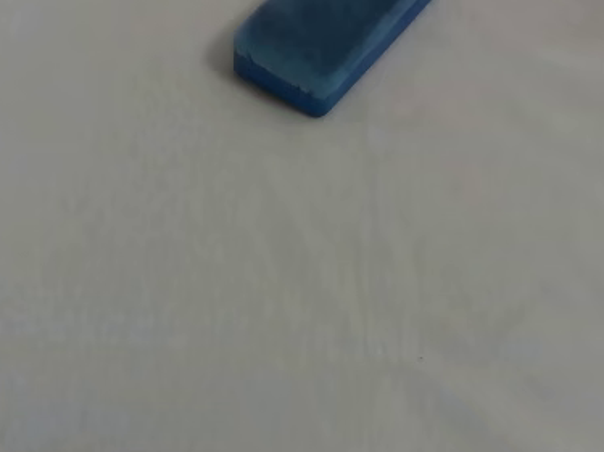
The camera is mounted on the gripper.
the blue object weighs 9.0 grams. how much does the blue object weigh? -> it weighs 9.0 grams.
Is the point at (121, 316) more in the foreground than the spot at (579, 195)? -> yes
What is the depth value of the spot at (258, 230)? -> 40.5 cm
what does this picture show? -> a blue block-shaped object with rounded corners, partly cut off at the top, lying on a plain pale surface.
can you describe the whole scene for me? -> most of the view is a plain, pale greyish surface with faint creases or streaks and a tiny dark speck toward the lower right. a blue block-like object with a darker, worn-looking top lies near the top edge, partly out of frame. nothing else is clearly visible.
How far from the point at (121, 316) is the spot at (382, 301)? -> 10.3 cm
Estimate depth: the spot at (26, 386). -> 35.3 cm
